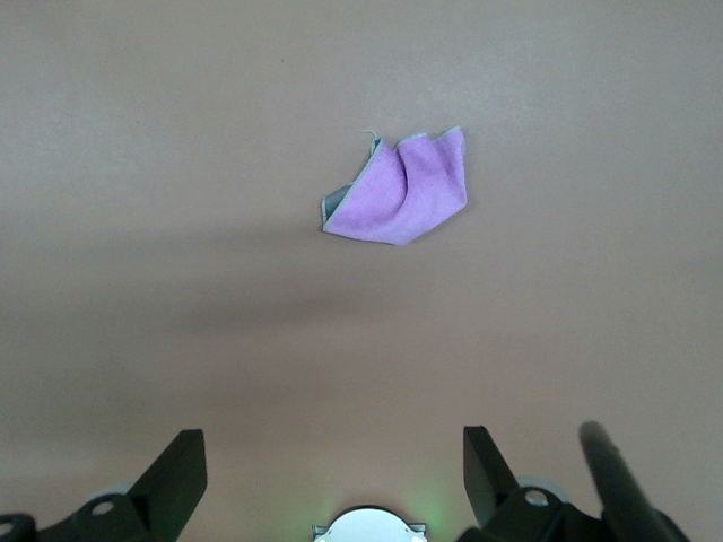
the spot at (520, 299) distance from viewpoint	0.616m
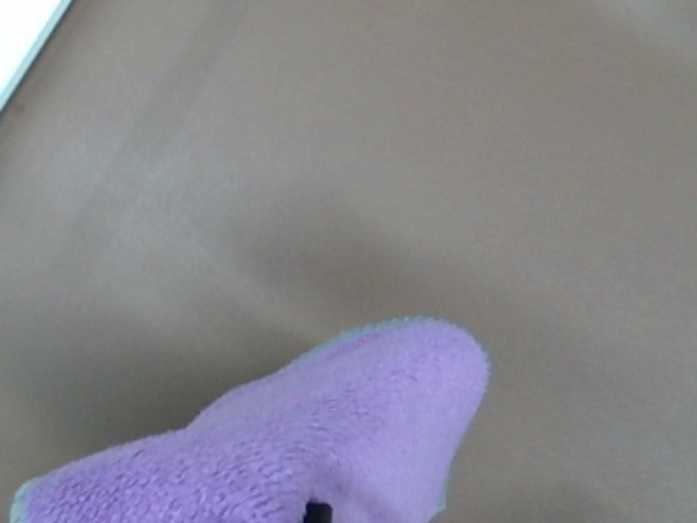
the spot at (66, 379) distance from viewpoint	0.509m
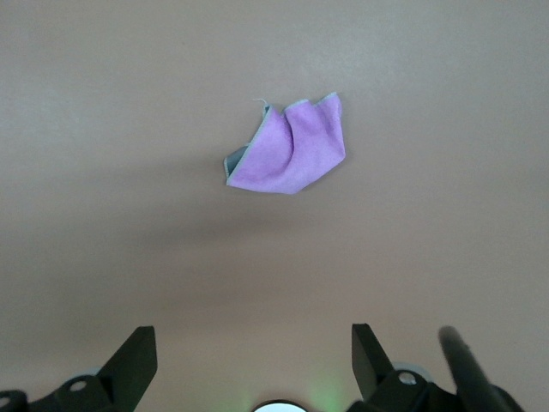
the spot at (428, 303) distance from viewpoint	0.602m
